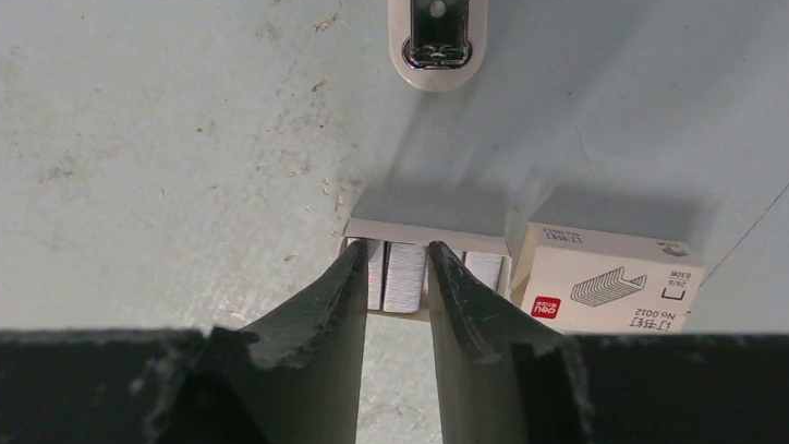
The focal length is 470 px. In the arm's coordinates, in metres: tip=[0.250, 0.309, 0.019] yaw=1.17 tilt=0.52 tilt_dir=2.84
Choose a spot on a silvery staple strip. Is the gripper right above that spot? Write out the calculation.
Silvery staple strip: at (405, 254)
Where the gripper would land: (396, 248)
Gap right in the image ≈ 0.003 m
Gap up in the image ≈ -0.002 m
Image right, in the arm's axes = (cos(yaw), sin(yaw)) = (cos(1.17), sin(1.17)) = (0.390, 0.921)
Image up, in the arm's axes = (-sin(yaw), cos(yaw)) = (-0.921, 0.390)
Move = gap right × image right + gap up × image up = 0.003 × (0.390, 0.921) + (-0.002) × (-0.921, 0.390) = (0.003, 0.002) m
New position = tip + move = (0.250, 0.309) + (0.003, 0.002) = (0.253, 0.311) m
Distance to move = √(0.003² + 0.002²) = 0.004 m
Lined up (within 0.02 m)? 0.004 < 0.02, so yes
